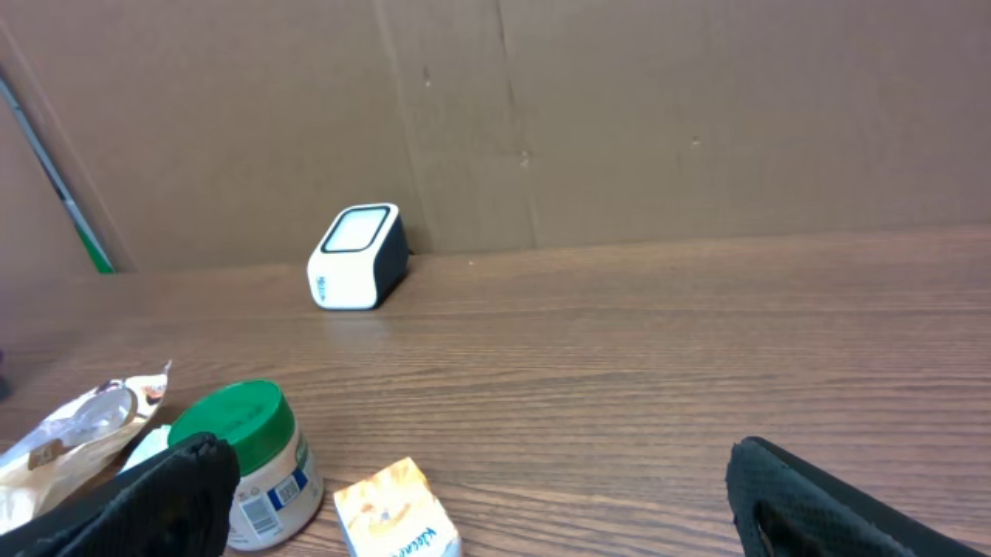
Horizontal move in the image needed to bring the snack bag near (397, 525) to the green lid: left.
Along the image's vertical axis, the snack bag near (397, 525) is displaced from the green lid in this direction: down.
